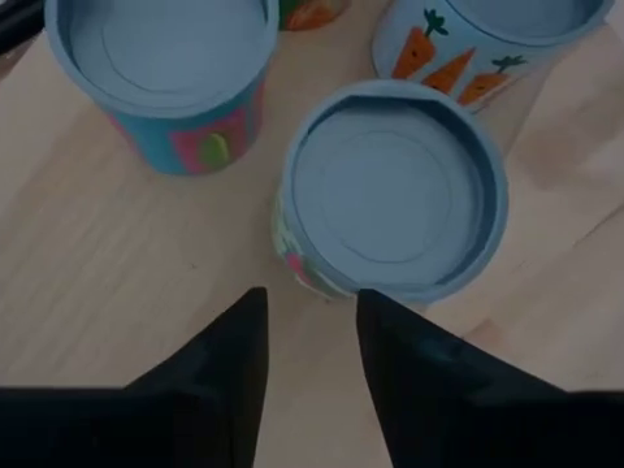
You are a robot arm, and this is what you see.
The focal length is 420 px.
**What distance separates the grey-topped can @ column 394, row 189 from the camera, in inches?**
4.6 inches from the camera.

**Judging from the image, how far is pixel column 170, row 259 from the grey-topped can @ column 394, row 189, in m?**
They're about 0.090 metres apart.

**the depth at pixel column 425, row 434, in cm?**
I'd estimate 7.0 centimetres.

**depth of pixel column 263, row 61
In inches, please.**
Maybe 4.5 inches.

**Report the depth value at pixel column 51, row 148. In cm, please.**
Maybe 15.5 centimetres.

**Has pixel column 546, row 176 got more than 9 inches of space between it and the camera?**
Yes.

